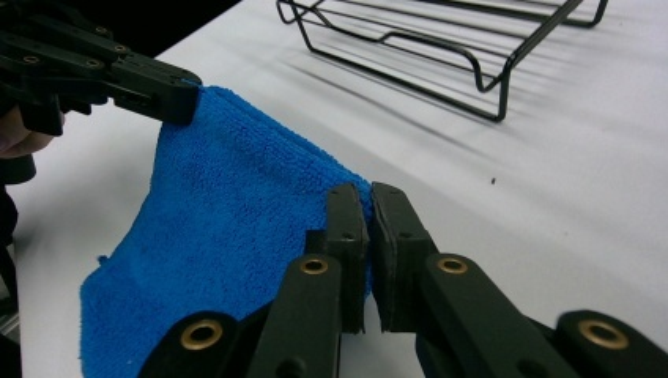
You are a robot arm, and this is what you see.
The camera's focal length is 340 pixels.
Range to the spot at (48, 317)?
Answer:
22.0 cm.
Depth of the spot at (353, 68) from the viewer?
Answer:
29.0 cm.
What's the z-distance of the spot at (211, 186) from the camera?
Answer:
17.8 cm.
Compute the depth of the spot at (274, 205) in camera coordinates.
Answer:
15.9 cm.
